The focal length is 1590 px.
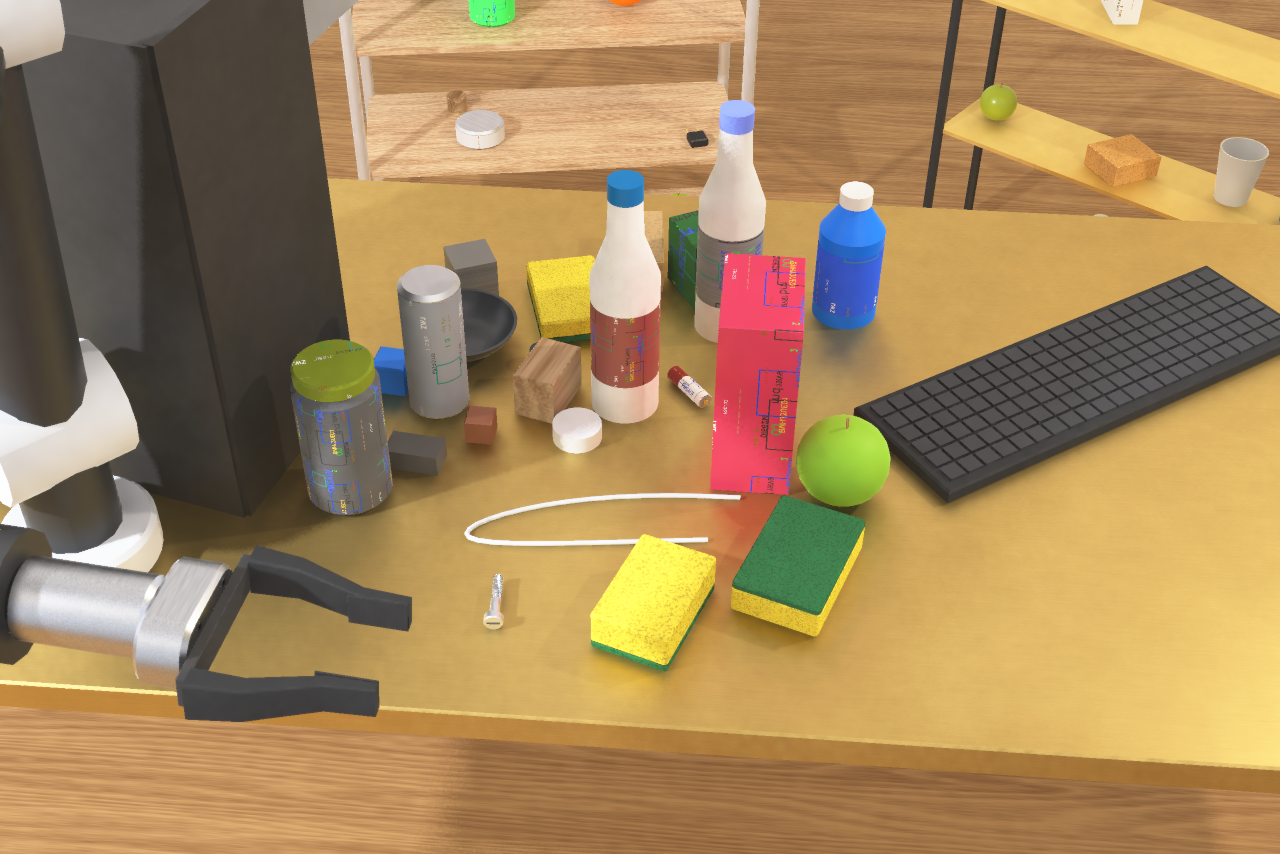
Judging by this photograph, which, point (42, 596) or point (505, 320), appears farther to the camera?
point (505, 320)

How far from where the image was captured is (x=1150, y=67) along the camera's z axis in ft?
11.55

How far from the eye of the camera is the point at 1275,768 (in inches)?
44.17

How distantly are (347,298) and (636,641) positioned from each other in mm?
541

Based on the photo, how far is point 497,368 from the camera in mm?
1459

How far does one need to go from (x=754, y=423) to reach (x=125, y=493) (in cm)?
50.9

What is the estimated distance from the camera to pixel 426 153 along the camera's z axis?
2751 millimetres

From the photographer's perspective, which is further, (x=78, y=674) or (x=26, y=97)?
(x=78, y=674)

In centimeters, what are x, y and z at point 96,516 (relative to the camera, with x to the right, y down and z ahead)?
(-41.6, 6.9, 121.6)

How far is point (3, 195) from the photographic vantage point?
990mm

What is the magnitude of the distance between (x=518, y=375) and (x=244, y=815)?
902mm

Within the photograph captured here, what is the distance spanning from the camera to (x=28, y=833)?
6.466 feet

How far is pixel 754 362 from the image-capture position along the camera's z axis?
4.081 ft

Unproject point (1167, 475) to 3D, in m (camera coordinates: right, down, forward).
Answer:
(0.450, 0.041, 1.355)

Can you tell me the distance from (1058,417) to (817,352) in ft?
0.75

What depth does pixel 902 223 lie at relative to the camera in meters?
1.65

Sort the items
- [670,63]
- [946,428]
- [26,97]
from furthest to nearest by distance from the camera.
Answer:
[670,63] → [946,428] → [26,97]
